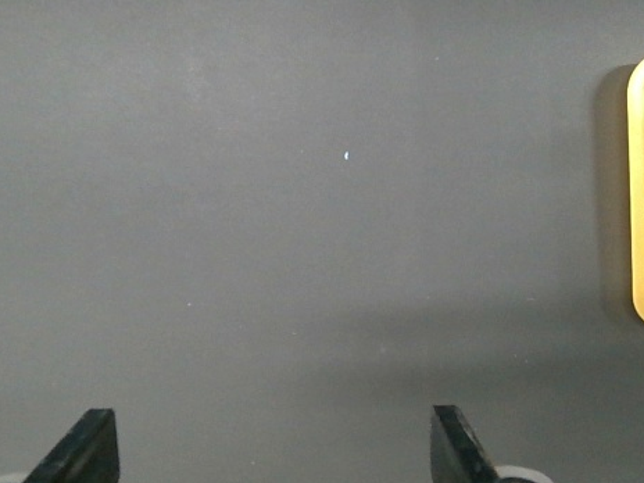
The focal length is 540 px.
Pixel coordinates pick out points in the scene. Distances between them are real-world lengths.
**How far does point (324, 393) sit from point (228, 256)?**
Close to 173 mm.

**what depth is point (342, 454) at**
It's 565 mm away.

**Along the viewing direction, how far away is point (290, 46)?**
515 mm or so.

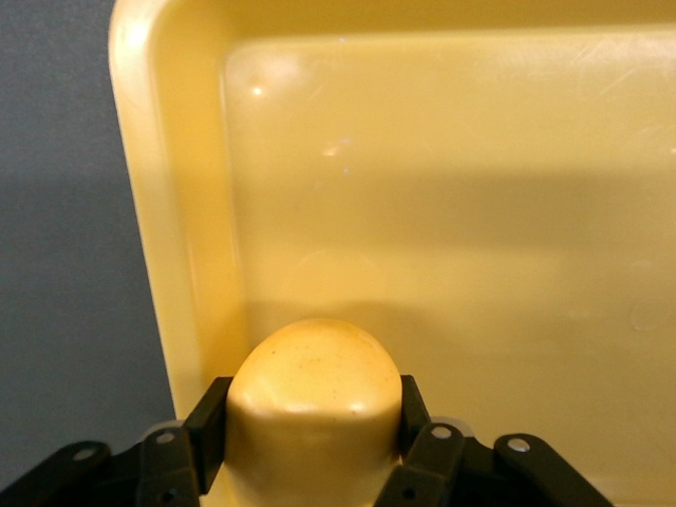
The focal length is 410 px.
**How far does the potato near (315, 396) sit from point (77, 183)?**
Close to 129 mm.

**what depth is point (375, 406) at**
It's 124 mm away.

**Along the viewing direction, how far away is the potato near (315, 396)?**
122 mm or so.

